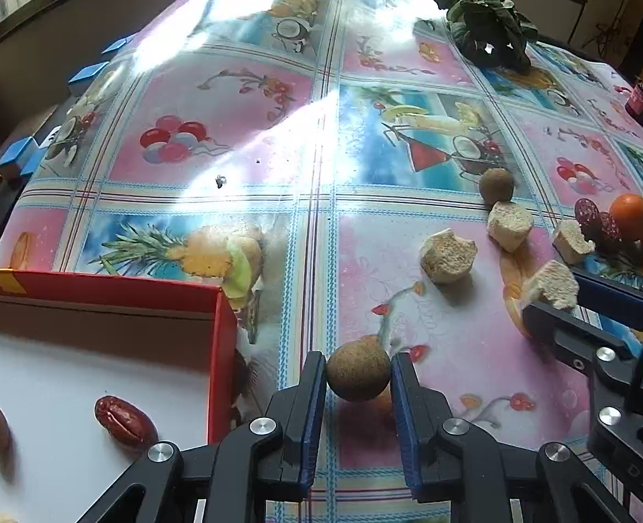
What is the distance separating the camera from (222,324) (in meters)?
0.118

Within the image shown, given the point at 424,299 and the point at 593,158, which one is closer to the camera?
the point at 424,299

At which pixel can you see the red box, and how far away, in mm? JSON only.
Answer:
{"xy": [221, 359], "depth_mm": 112}

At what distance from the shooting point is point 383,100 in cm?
24.1

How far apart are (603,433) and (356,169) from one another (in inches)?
7.10

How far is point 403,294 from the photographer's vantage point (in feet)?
0.501

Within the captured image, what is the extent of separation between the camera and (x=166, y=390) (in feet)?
0.405

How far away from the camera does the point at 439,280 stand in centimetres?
15.2

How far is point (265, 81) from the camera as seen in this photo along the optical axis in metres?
0.235

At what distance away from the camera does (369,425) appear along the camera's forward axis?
0.121 m

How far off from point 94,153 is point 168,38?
129 millimetres

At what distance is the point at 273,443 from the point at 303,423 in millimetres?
10

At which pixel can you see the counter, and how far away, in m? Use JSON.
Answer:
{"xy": [273, 155], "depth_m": 0.206}

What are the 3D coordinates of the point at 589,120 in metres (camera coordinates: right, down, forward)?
(0.288, -0.164, 0.264)

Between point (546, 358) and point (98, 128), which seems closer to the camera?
point (546, 358)

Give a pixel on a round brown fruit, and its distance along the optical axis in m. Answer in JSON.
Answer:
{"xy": [359, 376], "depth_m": 0.107}

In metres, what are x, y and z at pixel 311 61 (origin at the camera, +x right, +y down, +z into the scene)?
(-0.013, -0.173, 0.257)

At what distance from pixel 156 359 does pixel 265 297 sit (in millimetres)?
58

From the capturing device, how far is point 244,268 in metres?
0.161

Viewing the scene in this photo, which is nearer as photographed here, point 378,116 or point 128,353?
point 128,353

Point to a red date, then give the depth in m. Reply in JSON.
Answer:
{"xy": [126, 423], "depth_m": 0.102}
